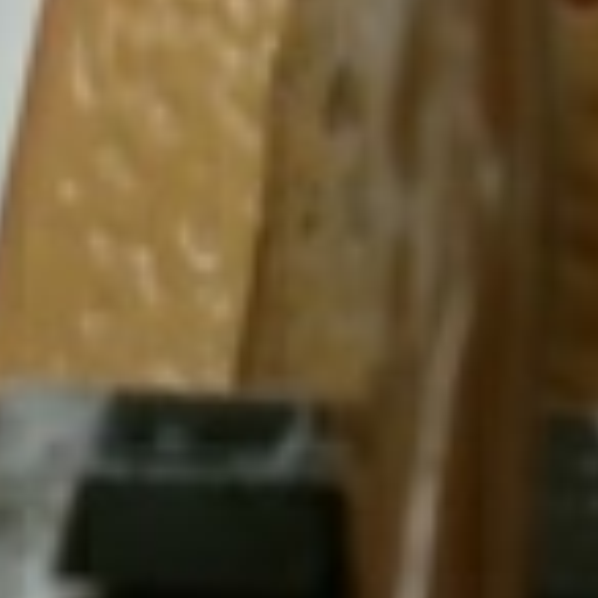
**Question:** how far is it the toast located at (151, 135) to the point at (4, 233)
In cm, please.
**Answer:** About 2.3 cm.

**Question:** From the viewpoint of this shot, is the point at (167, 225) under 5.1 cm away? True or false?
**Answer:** False.

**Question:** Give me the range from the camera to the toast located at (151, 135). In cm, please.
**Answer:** About 11.2 cm.

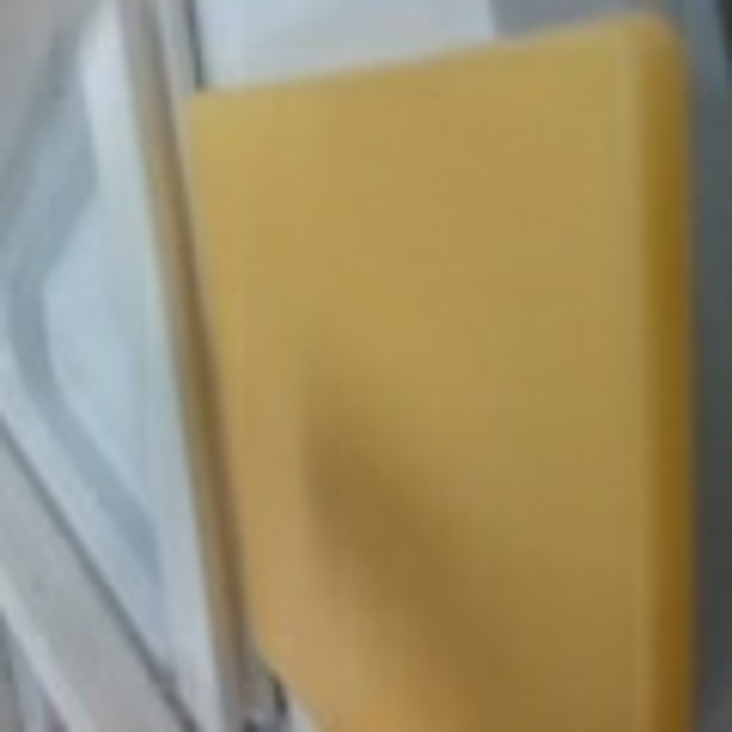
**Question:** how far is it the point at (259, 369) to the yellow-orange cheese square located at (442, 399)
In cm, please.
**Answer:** About 3.2 cm.

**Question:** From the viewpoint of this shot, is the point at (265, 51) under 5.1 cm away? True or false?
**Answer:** False.

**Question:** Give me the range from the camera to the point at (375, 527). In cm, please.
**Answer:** About 7.2 cm.

